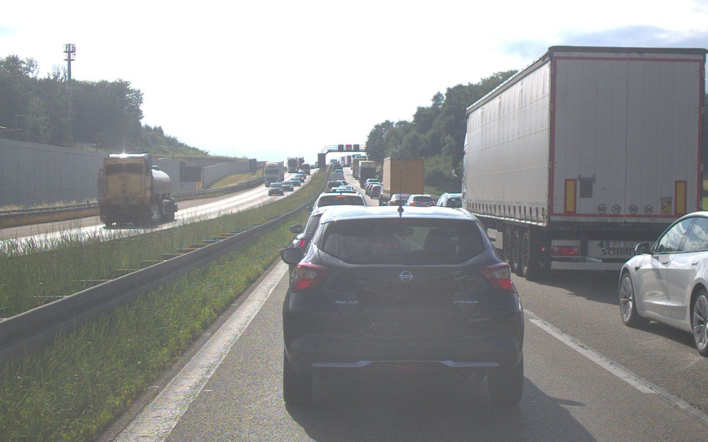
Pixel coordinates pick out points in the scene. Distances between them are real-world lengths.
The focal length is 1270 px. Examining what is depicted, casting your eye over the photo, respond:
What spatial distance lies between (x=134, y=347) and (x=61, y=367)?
5.29 ft

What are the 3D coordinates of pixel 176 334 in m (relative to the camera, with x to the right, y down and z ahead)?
(-1.80, 1.14, 12.88)

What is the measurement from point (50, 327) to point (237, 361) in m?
2.88

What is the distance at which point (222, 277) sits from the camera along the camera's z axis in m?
19.1

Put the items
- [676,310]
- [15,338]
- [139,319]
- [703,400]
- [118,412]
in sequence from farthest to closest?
[676,310] → [139,319] → [703,400] → [118,412] → [15,338]

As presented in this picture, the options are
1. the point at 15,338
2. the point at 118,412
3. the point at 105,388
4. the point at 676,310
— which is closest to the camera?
the point at 15,338

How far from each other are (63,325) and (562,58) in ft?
41.0

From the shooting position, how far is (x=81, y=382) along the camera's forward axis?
871cm

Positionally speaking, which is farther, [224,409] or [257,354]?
[257,354]

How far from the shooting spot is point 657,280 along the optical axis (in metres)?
14.4

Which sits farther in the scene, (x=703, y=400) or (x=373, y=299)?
(x=703, y=400)

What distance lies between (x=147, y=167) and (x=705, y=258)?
5880 centimetres

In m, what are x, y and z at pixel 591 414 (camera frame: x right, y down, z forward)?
(1.69, 1.37, 9.01)

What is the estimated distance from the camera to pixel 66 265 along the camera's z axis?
12.0m

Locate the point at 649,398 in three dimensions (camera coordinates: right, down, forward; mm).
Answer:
(2278, 1365, 9793)

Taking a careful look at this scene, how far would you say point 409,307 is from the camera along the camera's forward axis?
8.63 m

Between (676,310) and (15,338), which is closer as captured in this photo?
(15,338)

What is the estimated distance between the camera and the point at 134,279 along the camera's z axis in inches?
530

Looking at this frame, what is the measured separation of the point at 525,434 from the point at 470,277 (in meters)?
1.14

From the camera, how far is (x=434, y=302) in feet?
28.6

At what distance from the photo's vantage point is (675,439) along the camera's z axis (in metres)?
8.18

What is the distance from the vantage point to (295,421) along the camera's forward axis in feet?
28.5

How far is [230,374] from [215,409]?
1.73 metres
